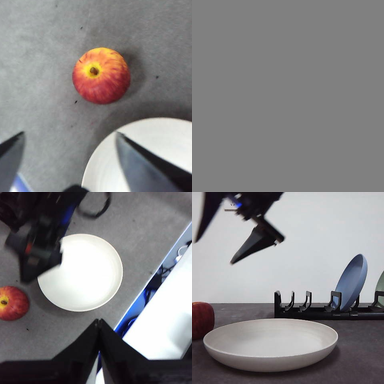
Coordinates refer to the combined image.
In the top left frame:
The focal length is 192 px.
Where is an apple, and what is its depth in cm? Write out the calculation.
Location: (101, 76)
Edges: (82, 56), (122, 96)
Size in pixels = sqrt((122 - 82)^2 + (96 - 56)^2) = 57 px
Real size: about 7.1 cm
Distance = focal length * real size / size in pixels = 192 * 7.1 / 57 = 23.9 cm
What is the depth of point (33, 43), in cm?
35.3
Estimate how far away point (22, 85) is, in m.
0.348
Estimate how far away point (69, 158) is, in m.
0.290
